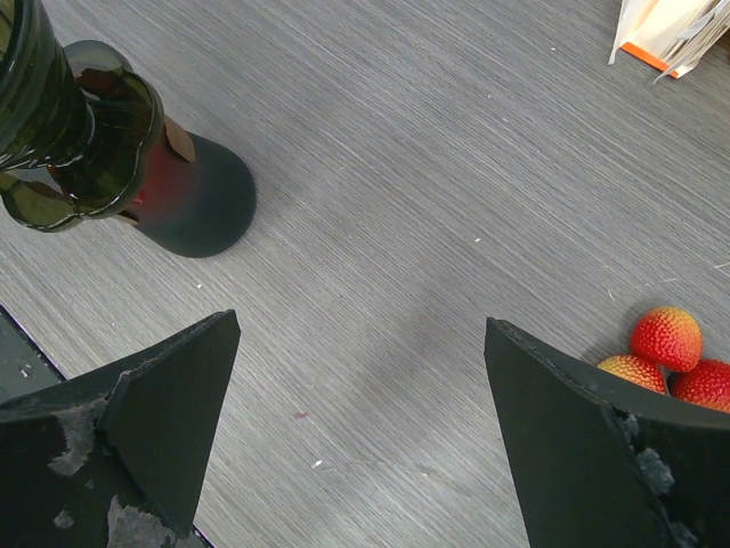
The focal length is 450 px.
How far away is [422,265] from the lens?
31.9cm

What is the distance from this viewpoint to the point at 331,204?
33.4 centimetres

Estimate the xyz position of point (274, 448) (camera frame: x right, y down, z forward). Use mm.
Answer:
(-66, 125, 319)

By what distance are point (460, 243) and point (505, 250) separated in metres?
0.03

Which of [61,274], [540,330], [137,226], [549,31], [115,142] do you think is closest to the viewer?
[115,142]

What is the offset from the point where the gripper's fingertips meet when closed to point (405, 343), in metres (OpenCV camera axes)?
(0.030, 0.031, 0.165)

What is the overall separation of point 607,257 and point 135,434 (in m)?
0.30

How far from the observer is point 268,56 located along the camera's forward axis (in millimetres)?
357

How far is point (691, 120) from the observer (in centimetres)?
30.4

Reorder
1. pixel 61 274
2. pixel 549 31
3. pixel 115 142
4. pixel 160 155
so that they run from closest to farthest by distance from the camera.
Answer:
pixel 115 142, pixel 160 155, pixel 549 31, pixel 61 274

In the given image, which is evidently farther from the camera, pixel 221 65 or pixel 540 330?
pixel 221 65

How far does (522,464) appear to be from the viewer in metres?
0.11

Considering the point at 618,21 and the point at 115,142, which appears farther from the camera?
the point at 618,21

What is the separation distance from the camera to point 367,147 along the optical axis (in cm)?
33.6

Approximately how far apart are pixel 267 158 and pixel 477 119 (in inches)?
6.35

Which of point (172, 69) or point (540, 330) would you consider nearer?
point (540, 330)

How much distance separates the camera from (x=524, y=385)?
113mm

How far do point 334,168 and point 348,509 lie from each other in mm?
244

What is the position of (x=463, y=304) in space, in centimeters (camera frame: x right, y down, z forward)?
(6.7, 2.1, 31.2)

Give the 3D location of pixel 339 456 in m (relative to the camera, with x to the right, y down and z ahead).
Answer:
(-0.019, 0.127, 0.311)

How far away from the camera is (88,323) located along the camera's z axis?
0.35 meters

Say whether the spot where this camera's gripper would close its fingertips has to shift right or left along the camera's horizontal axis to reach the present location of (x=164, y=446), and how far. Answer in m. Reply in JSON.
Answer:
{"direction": "left", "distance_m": 0.042}

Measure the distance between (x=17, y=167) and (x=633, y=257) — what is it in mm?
343

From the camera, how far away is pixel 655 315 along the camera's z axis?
0.27 meters

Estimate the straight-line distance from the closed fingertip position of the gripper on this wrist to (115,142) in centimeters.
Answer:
15.6

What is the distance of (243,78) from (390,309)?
8.69 inches

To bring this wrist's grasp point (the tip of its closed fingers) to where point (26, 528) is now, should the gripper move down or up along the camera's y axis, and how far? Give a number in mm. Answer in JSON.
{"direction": "down", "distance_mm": 18}
